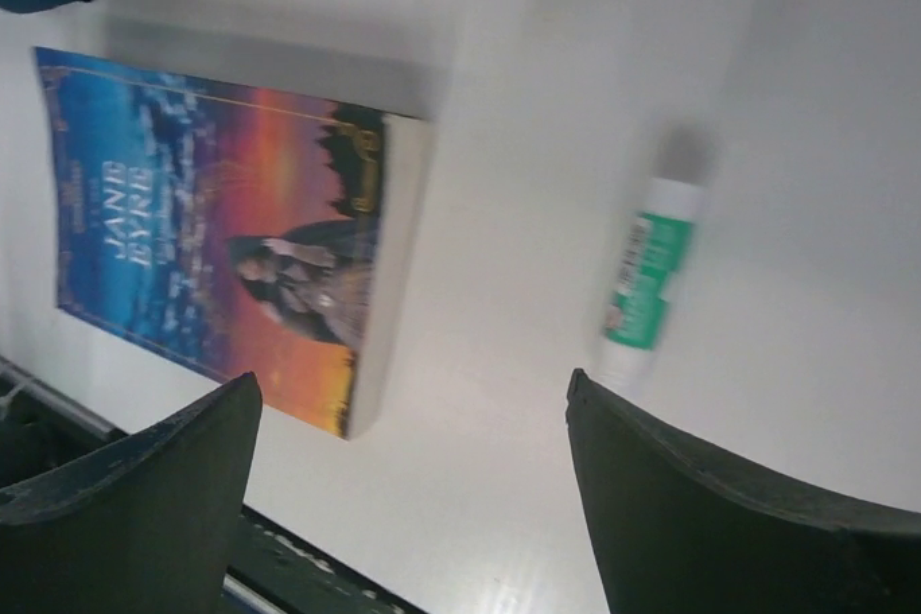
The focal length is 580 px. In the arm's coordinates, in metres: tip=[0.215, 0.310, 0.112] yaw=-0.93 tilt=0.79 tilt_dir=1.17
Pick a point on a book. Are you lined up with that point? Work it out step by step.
Book: at (233, 229)
Where the gripper would land if lowered straight down: (529, 312)
Error right in the image: about -0.133 m
Error up in the image: about 0.032 m
Image right, in the arm's axes = (cos(yaw), sin(yaw)) = (cos(-0.93), sin(-0.93)) = (0.598, -0.802)
Image up, in the arm's axes = (-sin(yaw), cos(yaw)) = (0.802, 0.598)
Move = error right * image right + error up * image up = -0.133 * (0.598, -0.802) + 0.032 * (0.802, 0.598) = (-0.054, 0.126) m
New position = tip + move = (0.215, 0.310) + (-0.054, 0.126) = (0.161, 0.436) m
Length of the move = sqrt((-0.054)^2 + 0.126^2) = 0.137 m
Lined up (within 0.02 m)? 0.137 >= 0.02, so no
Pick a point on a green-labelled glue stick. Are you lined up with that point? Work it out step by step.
Green-labelled glue stick: at (646, 276)
Where the gripper would land if lowered straight down: (529, 312)
Error right in the image: about 0.046 m
Error up in the image: about 0.020 m
Image right, in the arm's axes = (cos(yaw), sin(yaw)) = (cos(-0.93), sin(-0.93)) = (0.598, -0.802)
Image up, in the arm's axes = (-sin(yaw), cos(yaw)) = (0.802, 0.598)
Move = error right * image right + error up * image up = 0.046 * (0.598, -0.802) + 0.020 * (0.802, 0.598) = (0.044, -0.025) m
New position = tip + move = (0.215, 0.310) + (0.044, -0.025) = (0.259, 0.285) m
Length of the move = sqrt(0.044^2 + (-0.025)^2) = 0.051 m
Lined up (within 0.02 m)? 0.051 >= 0.02, so no
